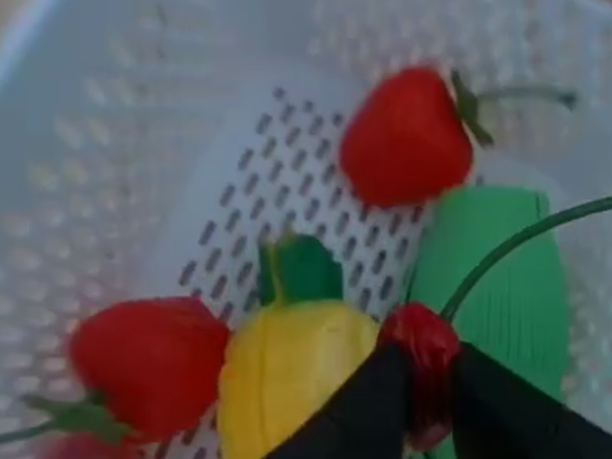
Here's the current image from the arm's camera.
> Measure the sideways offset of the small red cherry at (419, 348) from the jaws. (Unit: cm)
left by 0.2 cm
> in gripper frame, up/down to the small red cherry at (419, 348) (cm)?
up by 0.8 cm
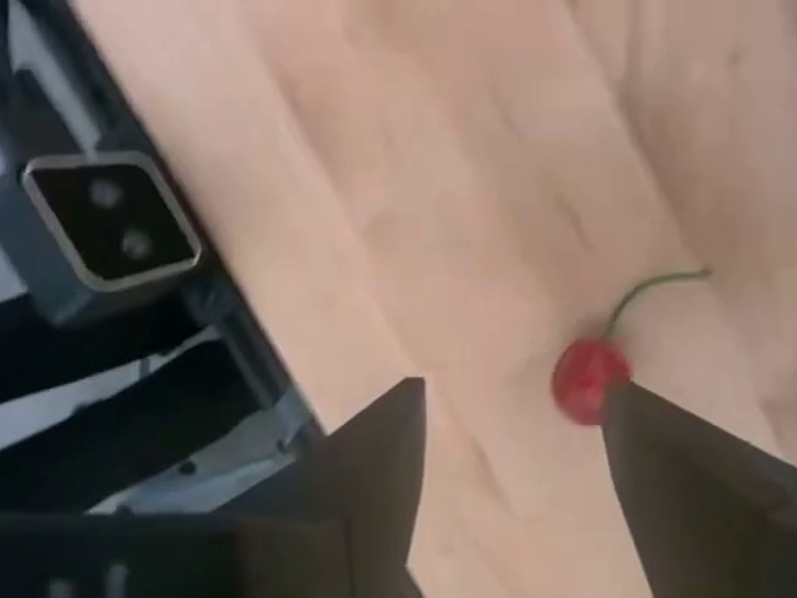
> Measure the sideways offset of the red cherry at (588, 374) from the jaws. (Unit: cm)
right by 2.5 cm
